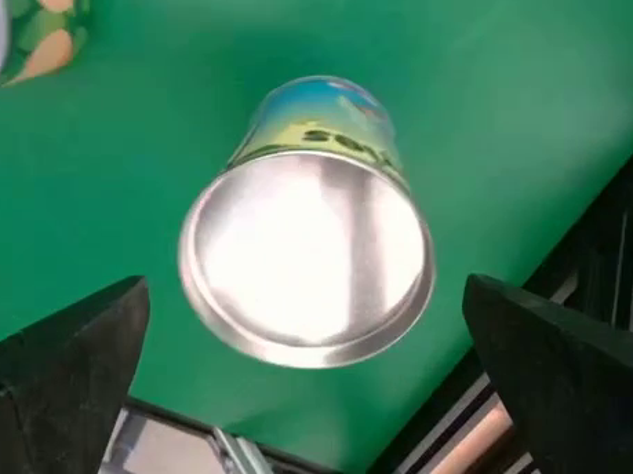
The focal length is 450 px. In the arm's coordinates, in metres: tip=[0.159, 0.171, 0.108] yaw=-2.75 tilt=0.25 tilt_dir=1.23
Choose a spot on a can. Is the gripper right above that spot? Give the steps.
Can: at (306, 244)
Going straight down, the gripper lands at: (329, 214)
Offset right in the picture: about -0.007 m
Offset up in the picture: about -0.012 m
Picture right, in the arm's axes = (cos(yaw), sin(yaw)) = (cos(-2.75), sin(-2.75)) = (-0.924, -0.382)
Picture up, in the arm's axes = (-sin(yaw), cos(yaw)) = (0.382, -0.924)
Move = offset right * picture right + offset up * picture up = -0.007 * (-0.924, -0.382) + (-0.012) * (0.382, -0.924) = (0.002, 0.014) m
Goal = tip + move = (0.159, 0.171) + (0.002, 0.014) = (0.161, 0.185) m
Length of the move = sqrt(0.002^2 + 0.014^2) = 0.014 m
Lined up (within 0.02 m)? 0.014 < 0.02, so yes
